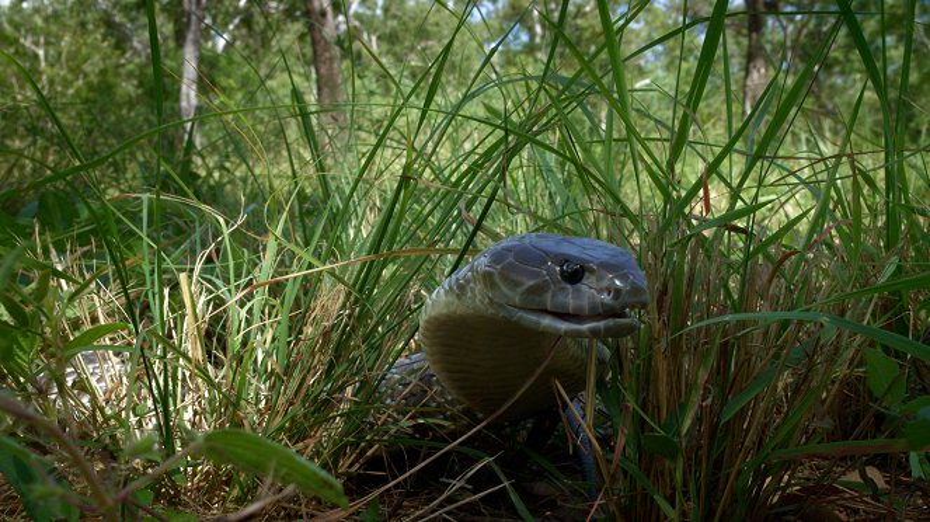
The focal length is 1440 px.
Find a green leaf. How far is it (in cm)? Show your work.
Location: (271, 462)
Edges: (204, 435), (348, 503)
Size in pixels = sqrt((348 - 204)^2 + (503 - 435)^2) = 159 px
Physical size: about 2.8 cm
Depth = focal length * physical size / size in pixels = 1440 * 2.8 / 159 = 25.4 cm
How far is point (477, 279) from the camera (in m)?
0.354
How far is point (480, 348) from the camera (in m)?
0.372
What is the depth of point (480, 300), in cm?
35.5
